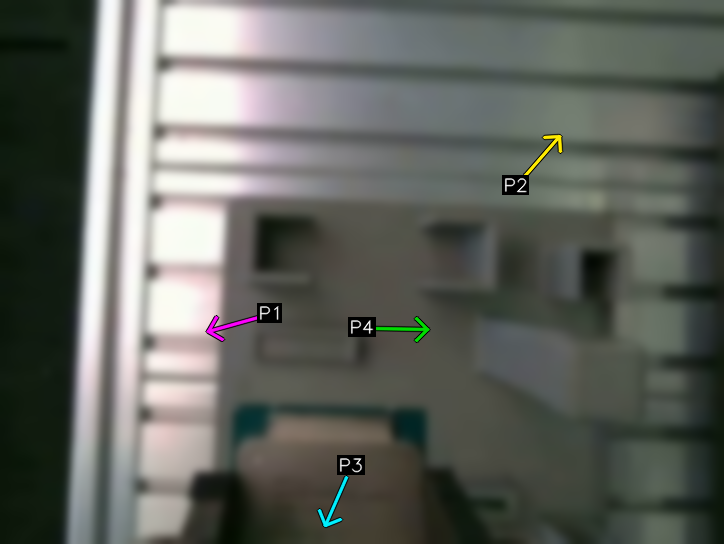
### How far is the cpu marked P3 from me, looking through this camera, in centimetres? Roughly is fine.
16 centimetres

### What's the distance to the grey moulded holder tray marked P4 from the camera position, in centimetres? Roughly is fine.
39 centimetres

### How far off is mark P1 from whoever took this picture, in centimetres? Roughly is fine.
38 centimetres

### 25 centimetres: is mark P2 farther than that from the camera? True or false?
True

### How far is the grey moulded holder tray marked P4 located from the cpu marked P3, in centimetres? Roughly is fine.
24 centimetres

